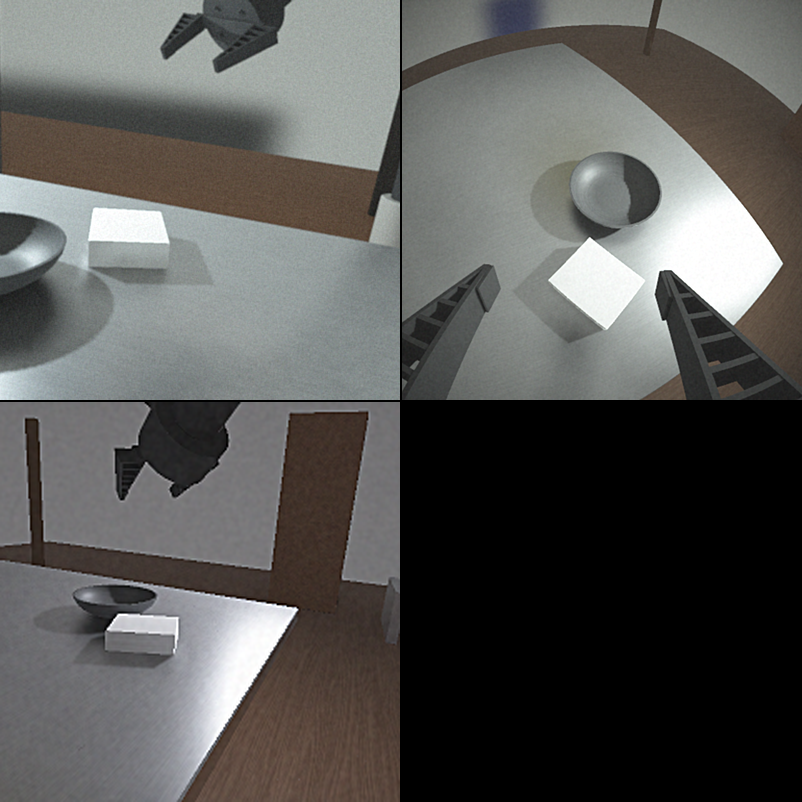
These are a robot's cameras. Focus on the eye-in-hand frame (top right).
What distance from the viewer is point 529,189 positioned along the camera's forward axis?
1.184 ft

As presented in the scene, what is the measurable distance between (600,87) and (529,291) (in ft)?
1.87

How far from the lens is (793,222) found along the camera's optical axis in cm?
119.4

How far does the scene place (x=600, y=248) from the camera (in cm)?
28.5

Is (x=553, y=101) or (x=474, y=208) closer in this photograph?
(x=474, y=208)

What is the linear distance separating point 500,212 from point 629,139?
30.5 centimetres

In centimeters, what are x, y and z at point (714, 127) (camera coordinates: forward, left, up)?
(168.3, -101.2, 65.1)

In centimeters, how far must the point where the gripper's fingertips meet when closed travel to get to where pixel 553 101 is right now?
54.0

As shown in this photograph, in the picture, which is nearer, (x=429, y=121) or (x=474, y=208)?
(x=474, y=208)

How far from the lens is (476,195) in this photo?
0.34 m

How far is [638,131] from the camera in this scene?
0.48 m

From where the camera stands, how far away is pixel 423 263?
10.17 inches

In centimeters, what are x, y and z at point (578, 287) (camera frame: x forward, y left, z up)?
(25.3, 2.9, -10.9)

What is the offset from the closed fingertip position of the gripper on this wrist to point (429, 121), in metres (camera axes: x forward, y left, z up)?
(0.367, 0.478, 0.260)

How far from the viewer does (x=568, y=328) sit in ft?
0.81

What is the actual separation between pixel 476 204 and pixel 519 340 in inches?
9.13

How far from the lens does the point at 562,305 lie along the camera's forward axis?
0.26 m

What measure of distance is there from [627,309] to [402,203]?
467mm

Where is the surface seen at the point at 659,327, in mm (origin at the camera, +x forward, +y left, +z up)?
(258, -80, -177)

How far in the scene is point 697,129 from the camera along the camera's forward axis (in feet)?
5.29

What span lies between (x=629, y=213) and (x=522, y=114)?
0.36 metres

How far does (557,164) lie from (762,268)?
1.453 ft
